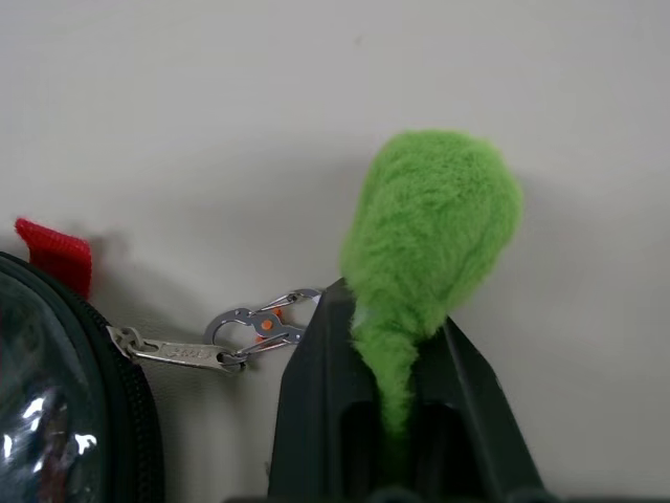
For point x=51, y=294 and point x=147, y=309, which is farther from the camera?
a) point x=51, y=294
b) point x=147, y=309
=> b)
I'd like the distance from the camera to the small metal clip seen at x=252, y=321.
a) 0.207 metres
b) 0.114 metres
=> b)
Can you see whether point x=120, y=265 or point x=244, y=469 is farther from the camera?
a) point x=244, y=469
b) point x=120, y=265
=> b)
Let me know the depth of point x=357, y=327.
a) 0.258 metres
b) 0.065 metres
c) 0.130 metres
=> b)
